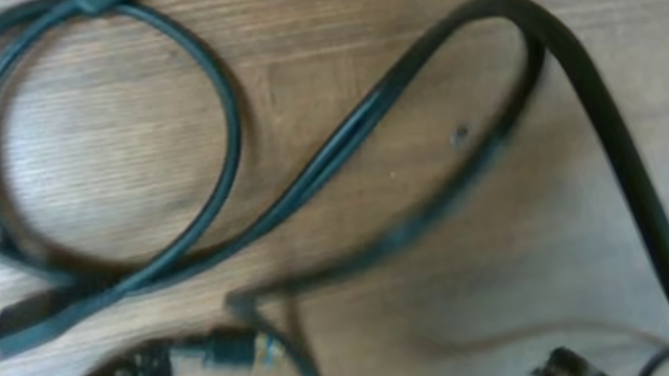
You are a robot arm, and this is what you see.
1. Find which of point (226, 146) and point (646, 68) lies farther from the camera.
Point (646, 68).
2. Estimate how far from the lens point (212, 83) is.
210 mm.
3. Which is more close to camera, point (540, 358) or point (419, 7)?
Point (419, 7).
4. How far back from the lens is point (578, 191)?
257 mm.
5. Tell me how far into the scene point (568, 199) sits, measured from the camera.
256 mm.
